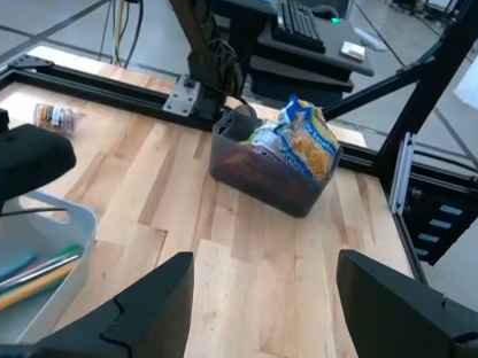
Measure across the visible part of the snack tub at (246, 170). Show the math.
Real span ≈ 18.6 cm
Edge pixels: (213, 134), (324, 186)
Span in the image = sqrt((324 - 213)^2 + (186 - 134)^2) = 123 px
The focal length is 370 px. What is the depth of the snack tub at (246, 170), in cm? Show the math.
Depth = focal length * real span / span in the image = 370 * 18.6 / 123 = 56.0 cm
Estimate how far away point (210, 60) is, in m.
0.61
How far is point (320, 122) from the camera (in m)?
0.55
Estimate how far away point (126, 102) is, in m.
0.70
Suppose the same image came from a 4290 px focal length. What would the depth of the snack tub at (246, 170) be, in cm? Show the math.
Depth = focal length * real span / span in the image = 4290 * 18.6 / 123 = 648.7 cm
